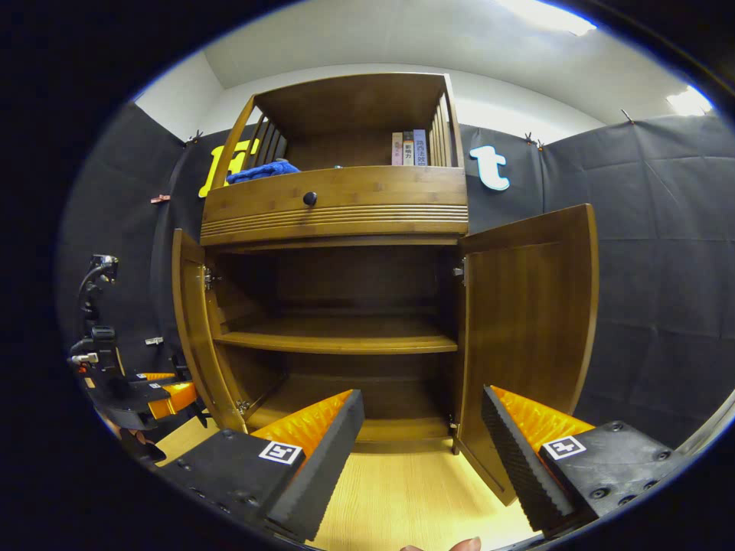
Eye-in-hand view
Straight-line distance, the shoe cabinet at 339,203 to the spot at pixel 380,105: 53 centimetres.
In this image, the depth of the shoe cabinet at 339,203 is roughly 44 centimetres.
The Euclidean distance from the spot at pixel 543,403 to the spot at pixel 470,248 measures 29 centimetres.
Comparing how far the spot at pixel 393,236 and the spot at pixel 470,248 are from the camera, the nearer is the spot at pixel 470,248.
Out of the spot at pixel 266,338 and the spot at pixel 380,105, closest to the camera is the spot at pixel 266,338.
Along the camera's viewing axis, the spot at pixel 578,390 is 13 centimetres out.
